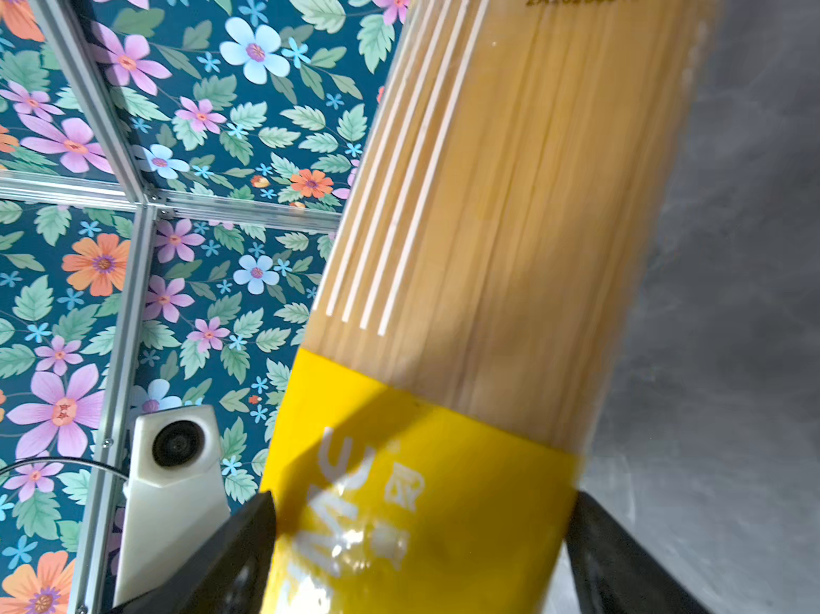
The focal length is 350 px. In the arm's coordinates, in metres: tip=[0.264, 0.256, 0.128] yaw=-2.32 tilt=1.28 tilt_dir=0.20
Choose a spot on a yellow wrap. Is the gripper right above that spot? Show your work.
Yellow wrap: pixel (423, 505)
Where the gripper would land: (413, 508)
Error right in the image ~ 0.022 m
Error up in the image ~ 0.010 m
Image right, in the arm's axes = (cos(yaw), sin(yaw)) = (cos(-2.32), sin(-2.32)) = (-0.681, -0.732)
Image up, in the arm's axes = (-sin(yaw), cos(yaw)) = (0.732, -0.681)
Move = error right * image right + error up * image up = 0.022 * (-0.681, -0.732) + 0.010 * (0.732, -0.681) = (-0.008, -0.023) m
Goal = tip + move = (0.264, 0.256) + (-0.008, -0.023) = (0.256, 0.233) m
Length of the move = sqrt((-0.008)**2 + (-0.023)**2) = 0.024 m
Lined up (within 0.02 m)? 0.024 >= 0.02, so no
